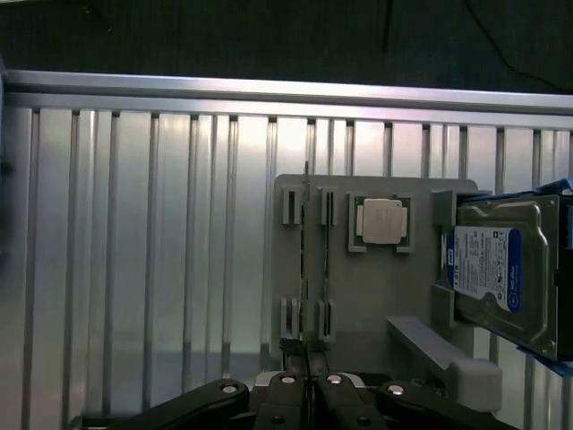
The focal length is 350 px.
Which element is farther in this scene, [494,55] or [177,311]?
[494,55]

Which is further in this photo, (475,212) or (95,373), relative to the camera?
(95,373)

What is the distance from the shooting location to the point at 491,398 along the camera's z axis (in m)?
0.218

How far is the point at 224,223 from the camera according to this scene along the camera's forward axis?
35.8 cm

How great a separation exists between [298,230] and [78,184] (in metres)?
0.227

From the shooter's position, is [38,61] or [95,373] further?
[38,61]

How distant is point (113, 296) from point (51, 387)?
110mm

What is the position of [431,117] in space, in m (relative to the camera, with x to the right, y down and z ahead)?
(0.153, -0.106, 0.366)

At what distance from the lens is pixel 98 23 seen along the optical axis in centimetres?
118.6

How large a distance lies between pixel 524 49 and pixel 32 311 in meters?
1.616

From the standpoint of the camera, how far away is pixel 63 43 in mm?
1180

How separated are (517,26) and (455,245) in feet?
4.520

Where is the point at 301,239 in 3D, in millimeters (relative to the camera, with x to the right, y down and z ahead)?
(15, 20, 345)

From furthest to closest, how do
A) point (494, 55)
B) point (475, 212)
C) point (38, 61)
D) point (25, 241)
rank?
point (494, 55)
point (38, 61)
point (25, 241)
point (475, 212)

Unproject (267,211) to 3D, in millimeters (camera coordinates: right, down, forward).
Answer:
(-19, -7, 359)

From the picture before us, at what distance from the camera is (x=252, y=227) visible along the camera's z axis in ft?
1.176

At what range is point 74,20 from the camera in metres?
1.186

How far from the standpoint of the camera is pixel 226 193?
0.360 meters

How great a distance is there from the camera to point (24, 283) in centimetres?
34.9

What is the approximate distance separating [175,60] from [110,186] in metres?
0.997

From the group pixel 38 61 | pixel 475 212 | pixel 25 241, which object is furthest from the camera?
pixel 38 61

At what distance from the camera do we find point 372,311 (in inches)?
13.92

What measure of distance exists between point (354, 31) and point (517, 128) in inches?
40.51
